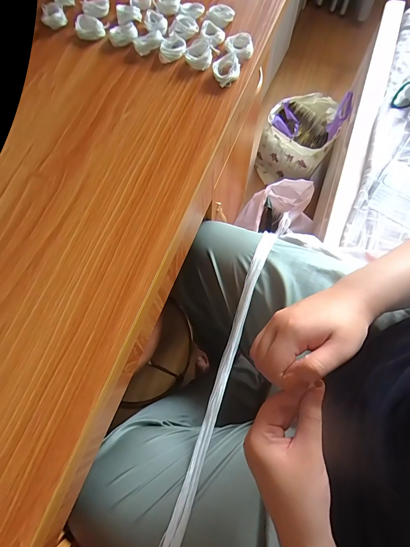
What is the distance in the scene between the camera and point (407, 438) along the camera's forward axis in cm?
24.9

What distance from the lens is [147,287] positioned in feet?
0.806

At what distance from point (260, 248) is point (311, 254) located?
8.2cm

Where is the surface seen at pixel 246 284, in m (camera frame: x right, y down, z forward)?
(0.063, 0.016, 0.466)

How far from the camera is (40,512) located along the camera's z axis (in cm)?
19.5

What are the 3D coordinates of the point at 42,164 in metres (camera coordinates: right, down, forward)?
(-0.151, -0.102, 0.284)

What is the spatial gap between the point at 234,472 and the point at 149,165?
38.1cm

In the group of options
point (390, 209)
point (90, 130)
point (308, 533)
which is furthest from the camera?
point (390, 209)

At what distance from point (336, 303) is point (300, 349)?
62mm

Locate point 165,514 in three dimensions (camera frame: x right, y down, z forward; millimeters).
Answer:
(-47, 285, 361)

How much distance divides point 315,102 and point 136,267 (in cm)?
107.4

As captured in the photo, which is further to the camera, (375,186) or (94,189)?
(375,186)

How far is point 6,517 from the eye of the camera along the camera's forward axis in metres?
0.193

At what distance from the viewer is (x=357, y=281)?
31.4cm

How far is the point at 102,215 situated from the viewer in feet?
0.877

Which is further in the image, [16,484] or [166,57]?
[166,57]

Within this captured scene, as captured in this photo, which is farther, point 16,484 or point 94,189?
point 94,189

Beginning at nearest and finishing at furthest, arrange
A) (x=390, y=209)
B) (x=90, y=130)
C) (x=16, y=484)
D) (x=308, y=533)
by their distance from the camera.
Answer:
1. (x=16, y=484)
2. (x=308, y=533)
3. (x=90, y=130)
4. (x=390, y=209)

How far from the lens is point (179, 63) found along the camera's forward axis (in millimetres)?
324

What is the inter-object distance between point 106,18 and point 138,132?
0.181 m

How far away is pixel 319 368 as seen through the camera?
0.824 feet

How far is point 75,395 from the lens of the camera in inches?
8.51

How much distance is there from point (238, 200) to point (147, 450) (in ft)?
2.540
